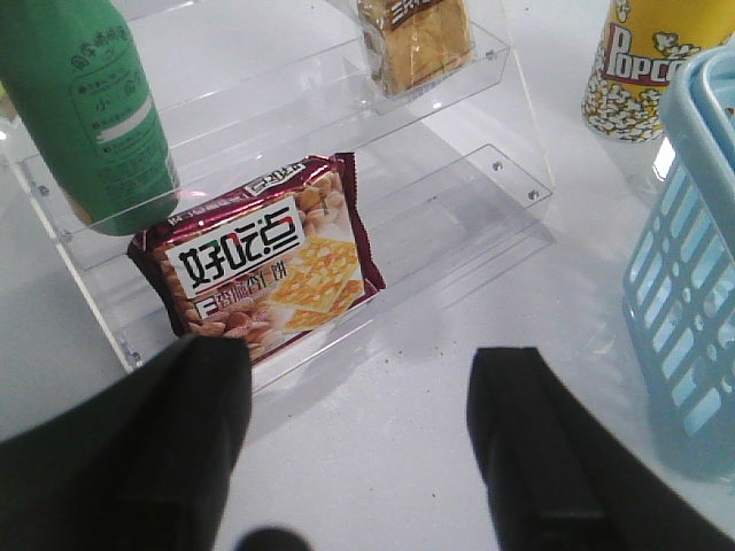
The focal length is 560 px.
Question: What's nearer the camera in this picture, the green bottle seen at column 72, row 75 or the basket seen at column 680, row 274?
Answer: green bottle

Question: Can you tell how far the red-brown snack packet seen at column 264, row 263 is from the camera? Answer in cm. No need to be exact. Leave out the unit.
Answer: 35

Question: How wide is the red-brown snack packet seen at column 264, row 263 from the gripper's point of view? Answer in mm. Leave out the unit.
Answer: 136

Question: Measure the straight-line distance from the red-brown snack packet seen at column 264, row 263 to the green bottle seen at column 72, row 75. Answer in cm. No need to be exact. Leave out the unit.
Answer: 14

